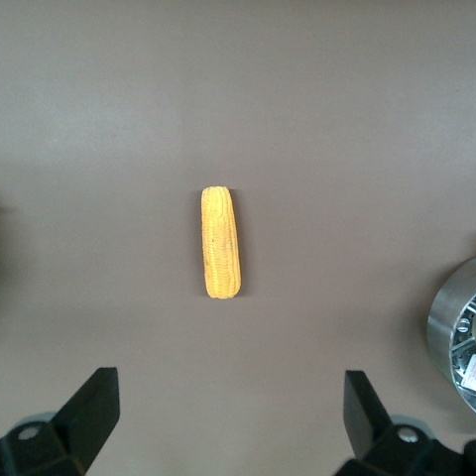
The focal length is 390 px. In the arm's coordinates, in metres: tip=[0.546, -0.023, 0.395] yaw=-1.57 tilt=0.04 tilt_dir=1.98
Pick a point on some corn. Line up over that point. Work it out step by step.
Corn: at (221, 260)
Where the gripper would land: (260, 244)
Gap right in the image ~ -0.051 m
Gap up in the image ~ -0.014 m
Image right, in the arm's axes = (cos(yaw), sin(yaw)) = (cos(-1.57), sin(-1.57)) = (0.001, -1.000)
Image up, in the arm's axes = (-sin(yaw), cos(yaw)) = (1.000, 0.001)
Move = gap right * image right + gap up * image up = -0.051 * (0.001, -1.000) + (-0.014) * (1.000, 0.001) = (-0.014, 0.051) m
Goal = tip + move = (0.546, -0.023) + (-0.014, 0.051) = (0.532, 0.028) m
Length of the move = sqrt((-0.014)**2 + 0.051**2) = 0.053 m
Lined up already (within 0.02 m)? 0.053 >= 0.02, so no
